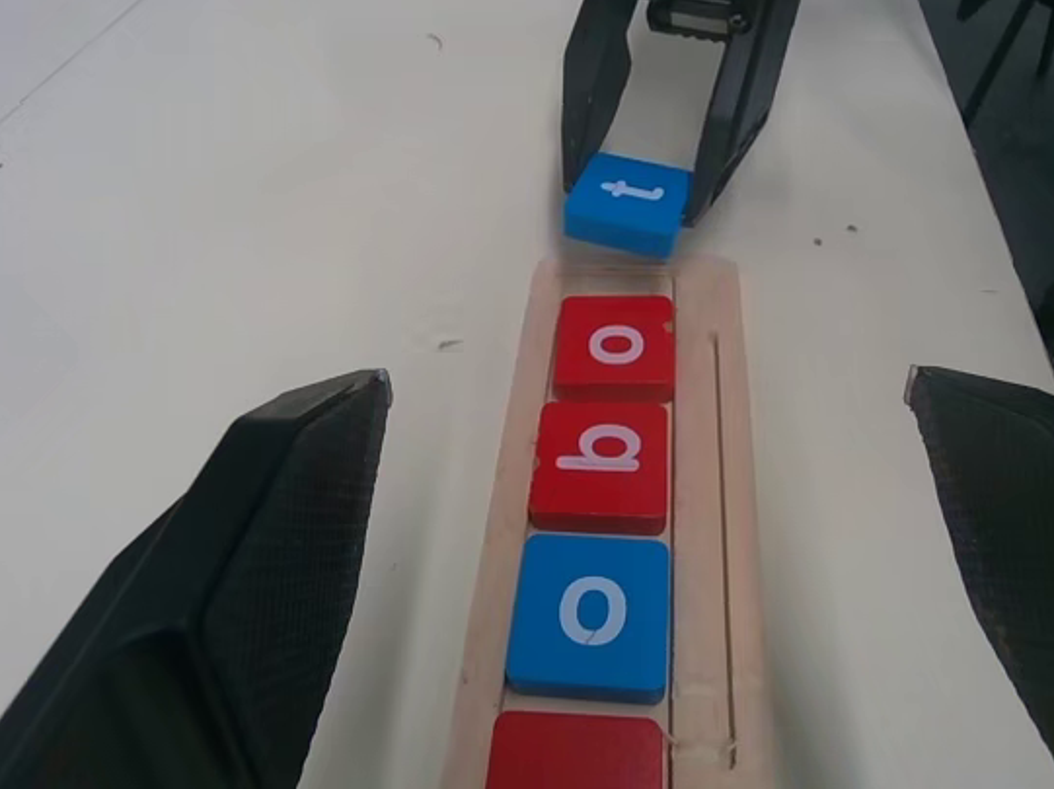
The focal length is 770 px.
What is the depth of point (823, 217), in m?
0.25
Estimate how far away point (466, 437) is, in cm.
19.6
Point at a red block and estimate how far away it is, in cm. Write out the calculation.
Pixel: (602, 458)
Edges: (536, 465), (666, 470)
Span in pixels = sqrt((666 - 536)**2 + (470 - 465)**2) = 130 px
Physical span ~ 2.9 cm
Depth = focal length * physical span / span in pixels = 770 * 2.9 / 130 = 17.2 cm
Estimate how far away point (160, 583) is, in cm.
6.1
